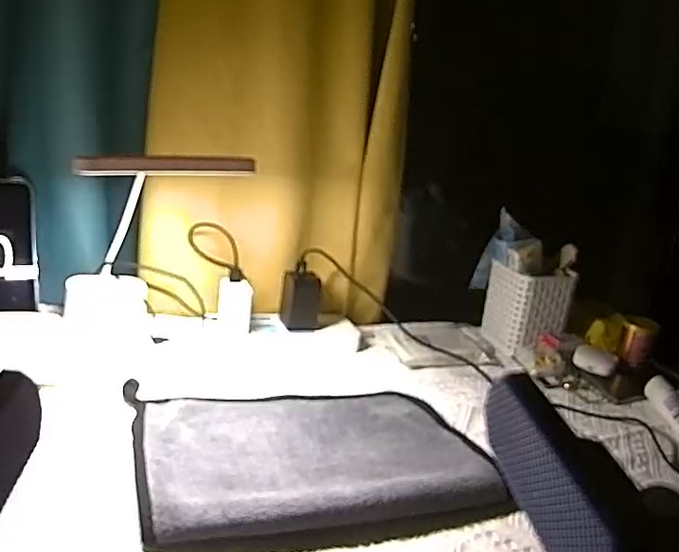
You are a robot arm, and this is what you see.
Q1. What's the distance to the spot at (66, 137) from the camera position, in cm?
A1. 58.8 cm

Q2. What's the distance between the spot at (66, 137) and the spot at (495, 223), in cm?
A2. 60.3 cm

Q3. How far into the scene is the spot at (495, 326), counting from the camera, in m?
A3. 0.810 m

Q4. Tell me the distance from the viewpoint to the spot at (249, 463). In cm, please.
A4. 46.9 cm

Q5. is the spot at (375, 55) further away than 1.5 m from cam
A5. no

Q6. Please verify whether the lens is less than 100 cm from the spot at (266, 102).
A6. yes

